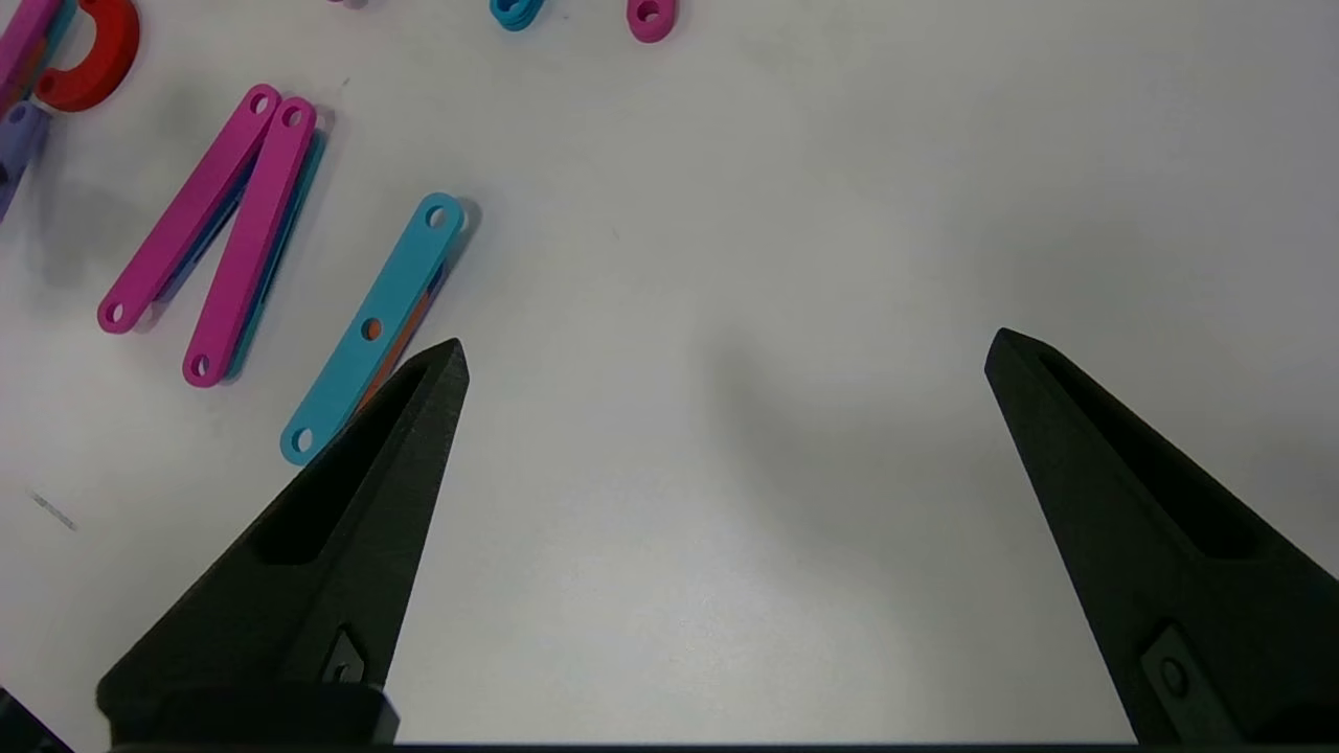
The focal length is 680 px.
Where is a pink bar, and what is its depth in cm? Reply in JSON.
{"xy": [280, 158], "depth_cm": 28.5}
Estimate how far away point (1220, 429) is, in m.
0.197
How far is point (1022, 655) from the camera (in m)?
0.199
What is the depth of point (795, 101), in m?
0.246
